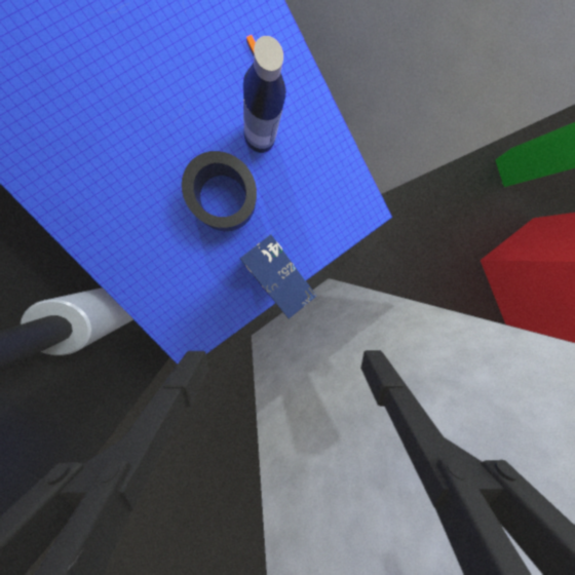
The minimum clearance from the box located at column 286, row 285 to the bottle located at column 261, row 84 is 0.16 meters.
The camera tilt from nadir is 14°.
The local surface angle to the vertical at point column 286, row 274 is 90°.
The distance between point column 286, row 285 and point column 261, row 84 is 0.23 meters.
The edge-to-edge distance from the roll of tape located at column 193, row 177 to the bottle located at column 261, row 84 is 0.04 meters.
